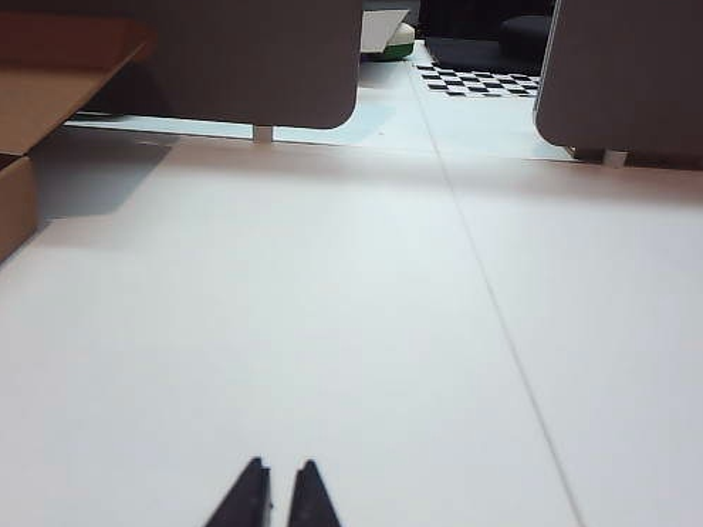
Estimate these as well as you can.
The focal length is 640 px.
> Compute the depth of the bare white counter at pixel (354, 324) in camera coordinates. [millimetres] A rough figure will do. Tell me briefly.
Somewhere near 424mm.
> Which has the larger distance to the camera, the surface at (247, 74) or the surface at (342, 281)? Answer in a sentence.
The farther one is the surface at (247, 74).
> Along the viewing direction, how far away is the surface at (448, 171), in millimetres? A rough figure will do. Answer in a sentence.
I'd say 685mm.
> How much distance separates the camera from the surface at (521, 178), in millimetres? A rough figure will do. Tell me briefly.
686mm, roughly.
